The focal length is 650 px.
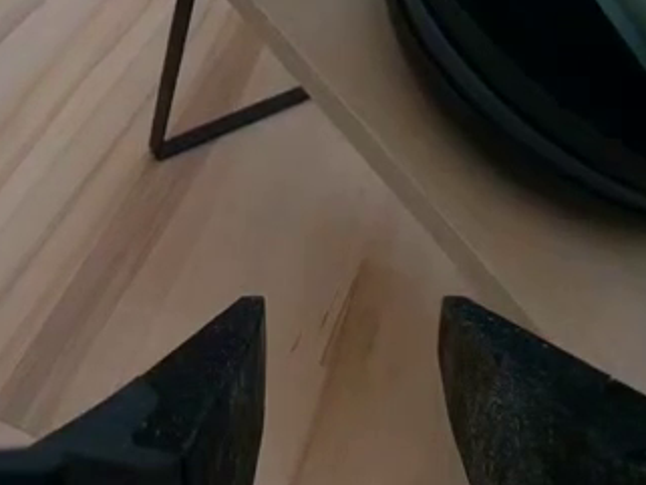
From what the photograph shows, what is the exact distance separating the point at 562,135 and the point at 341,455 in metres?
0.200

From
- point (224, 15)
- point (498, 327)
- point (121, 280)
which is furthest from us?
point (224, 15)

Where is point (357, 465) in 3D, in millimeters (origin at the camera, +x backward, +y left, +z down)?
(-333, -17, 112)

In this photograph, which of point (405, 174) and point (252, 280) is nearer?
point (405, 174)

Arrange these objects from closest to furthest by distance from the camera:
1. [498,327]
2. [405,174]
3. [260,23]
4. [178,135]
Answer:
[498,327] < [405,174] < [260,23] < [178,135]

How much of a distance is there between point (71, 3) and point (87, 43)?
1.52 inches

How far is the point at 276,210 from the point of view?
39.6cm

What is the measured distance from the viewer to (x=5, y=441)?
0.287 meters

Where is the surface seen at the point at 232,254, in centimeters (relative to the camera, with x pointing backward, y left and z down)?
(-37.0, 5.2, 0.7)

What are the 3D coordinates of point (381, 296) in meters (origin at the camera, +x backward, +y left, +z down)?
(-0.389, -0.034, 0.032)

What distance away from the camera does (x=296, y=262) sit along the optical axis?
0.381 meters

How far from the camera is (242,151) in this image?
409 mm

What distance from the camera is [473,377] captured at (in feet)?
0.296

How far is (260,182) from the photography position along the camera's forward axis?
402 mm

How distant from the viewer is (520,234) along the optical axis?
0.788ft

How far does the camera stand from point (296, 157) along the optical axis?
421 millimetres

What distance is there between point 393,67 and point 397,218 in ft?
0.547

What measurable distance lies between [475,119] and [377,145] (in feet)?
0.121

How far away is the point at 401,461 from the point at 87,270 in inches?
7.52

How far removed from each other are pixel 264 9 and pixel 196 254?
15.2 centimetres

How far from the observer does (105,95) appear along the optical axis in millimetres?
397

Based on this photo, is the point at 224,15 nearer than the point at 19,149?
No

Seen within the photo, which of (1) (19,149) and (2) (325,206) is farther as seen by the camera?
(2) (325,206)
